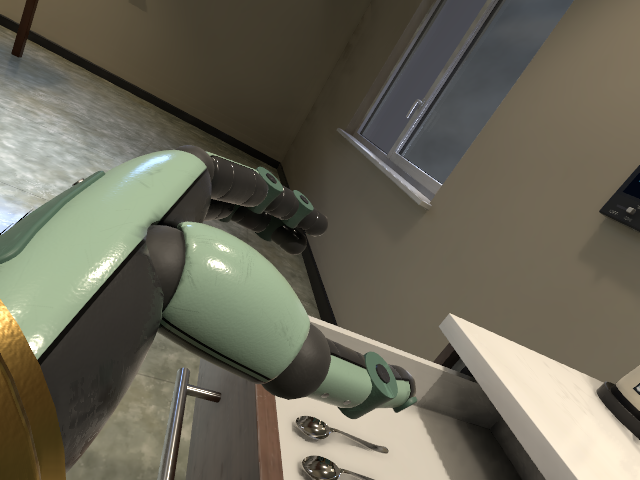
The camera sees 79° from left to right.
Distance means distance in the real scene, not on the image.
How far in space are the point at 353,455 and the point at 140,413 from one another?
1011 millimetres

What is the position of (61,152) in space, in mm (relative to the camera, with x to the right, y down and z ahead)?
(-1567, -530, 2374)

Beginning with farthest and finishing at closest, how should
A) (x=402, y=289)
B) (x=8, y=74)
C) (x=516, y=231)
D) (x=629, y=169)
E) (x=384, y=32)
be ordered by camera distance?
(x=384, y=32)
(x=8, y=74)
(x=402, y=289)
(x=516, y=231)
(x=629, y=169)

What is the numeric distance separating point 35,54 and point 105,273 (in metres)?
4.886

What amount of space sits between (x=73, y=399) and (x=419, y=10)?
3.654 meters

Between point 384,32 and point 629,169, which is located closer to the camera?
point 629,169

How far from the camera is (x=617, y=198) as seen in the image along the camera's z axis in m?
1.072

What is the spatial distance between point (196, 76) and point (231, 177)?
4.925 m

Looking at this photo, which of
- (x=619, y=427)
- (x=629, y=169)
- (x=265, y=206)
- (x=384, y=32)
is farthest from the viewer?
(x=384, y=32)

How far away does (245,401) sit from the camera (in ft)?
1.038

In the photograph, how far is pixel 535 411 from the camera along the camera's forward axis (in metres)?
0.480

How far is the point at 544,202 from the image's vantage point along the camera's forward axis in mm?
1323

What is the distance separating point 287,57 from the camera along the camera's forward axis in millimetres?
4562

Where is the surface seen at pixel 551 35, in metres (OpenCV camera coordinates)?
(0.962, -0.849, 1.627)

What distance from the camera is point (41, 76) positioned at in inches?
130.47

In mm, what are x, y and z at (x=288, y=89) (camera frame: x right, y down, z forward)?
(-380, -1814, 4720)

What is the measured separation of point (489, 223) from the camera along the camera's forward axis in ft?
4.925

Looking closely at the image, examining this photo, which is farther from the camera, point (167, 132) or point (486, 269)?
point (167, 132)

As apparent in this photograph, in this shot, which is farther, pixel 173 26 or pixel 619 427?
pixel 173 26

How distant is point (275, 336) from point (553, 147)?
5.197 ft

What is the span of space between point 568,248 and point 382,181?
134.0 cm

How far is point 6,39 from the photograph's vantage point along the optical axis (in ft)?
11.983

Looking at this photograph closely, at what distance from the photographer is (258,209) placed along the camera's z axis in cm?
15.3
